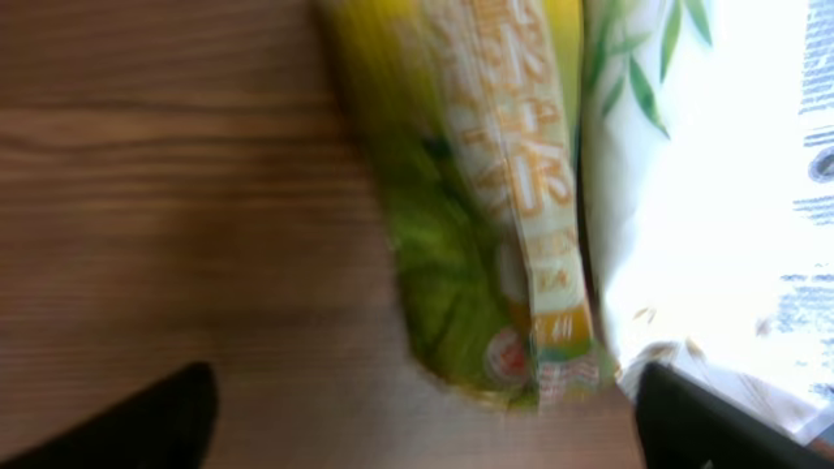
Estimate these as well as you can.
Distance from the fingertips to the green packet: 67 mm.
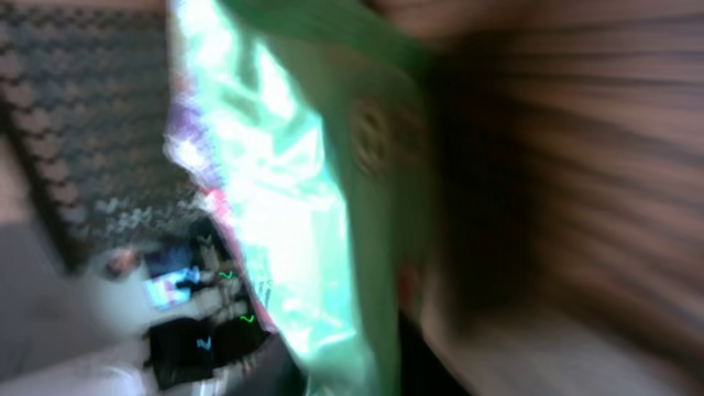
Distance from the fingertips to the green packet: 66 mm.
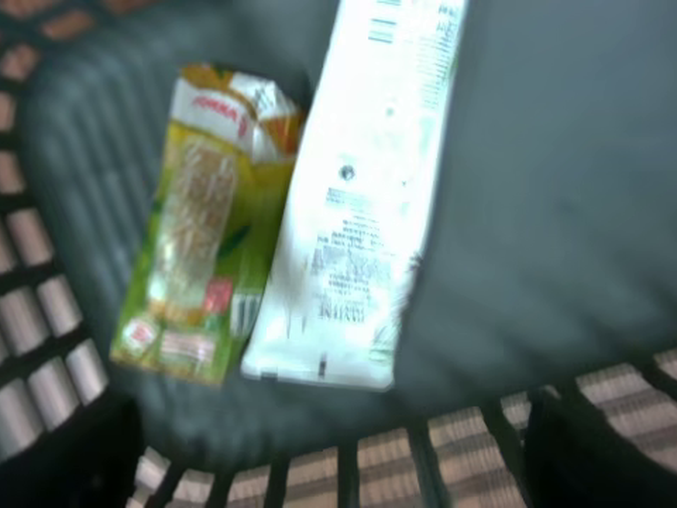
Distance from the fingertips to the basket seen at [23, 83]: 214 mm.
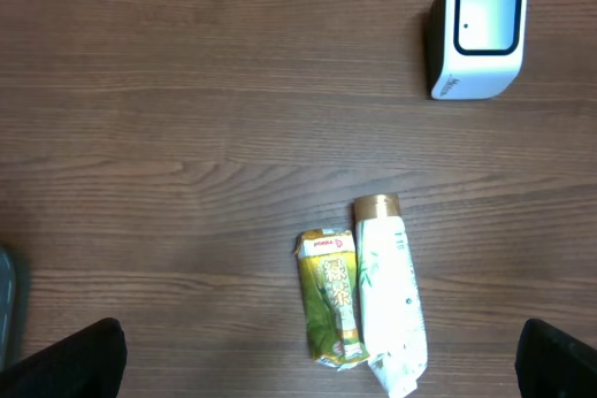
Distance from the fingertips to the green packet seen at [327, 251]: 278 mm.
